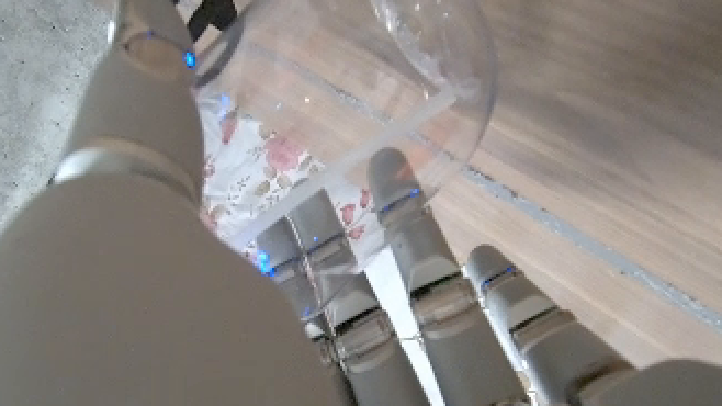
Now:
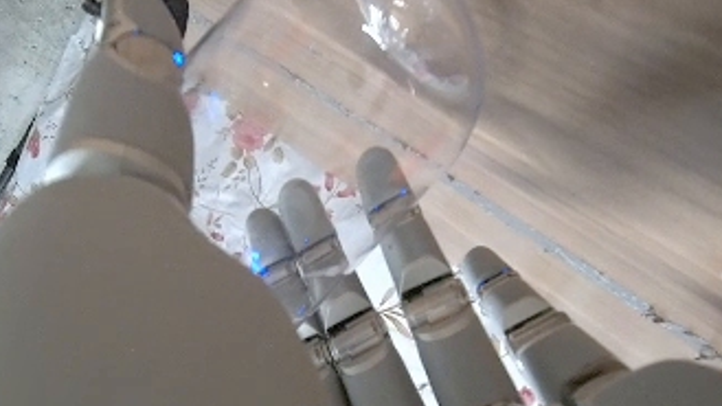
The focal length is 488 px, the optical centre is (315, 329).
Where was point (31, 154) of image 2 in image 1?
hidden
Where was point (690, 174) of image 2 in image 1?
out of view
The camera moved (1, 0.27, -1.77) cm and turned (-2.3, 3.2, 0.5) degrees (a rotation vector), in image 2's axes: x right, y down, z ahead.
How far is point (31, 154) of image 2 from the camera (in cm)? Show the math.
Match in image 1: hidden, so can't triangulate
Depth ≈ 75.8 cm
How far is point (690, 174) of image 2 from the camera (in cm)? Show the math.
Match in image 1: out of view, so can't triangulate
Depth ≈ 11.7 cm
